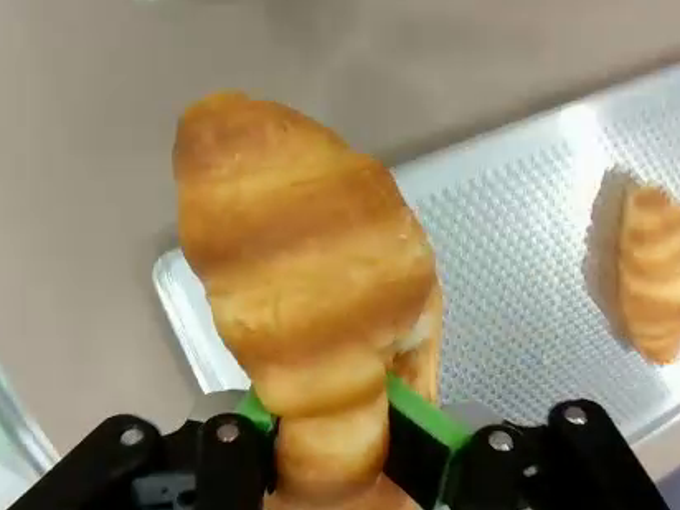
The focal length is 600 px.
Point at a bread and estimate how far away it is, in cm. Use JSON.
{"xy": [304, 245], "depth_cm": 10.9}
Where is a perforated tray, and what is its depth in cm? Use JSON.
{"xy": [502, 200], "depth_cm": 33.5}
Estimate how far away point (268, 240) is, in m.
0.109
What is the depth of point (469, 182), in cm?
32.7
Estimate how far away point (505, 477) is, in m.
0.088
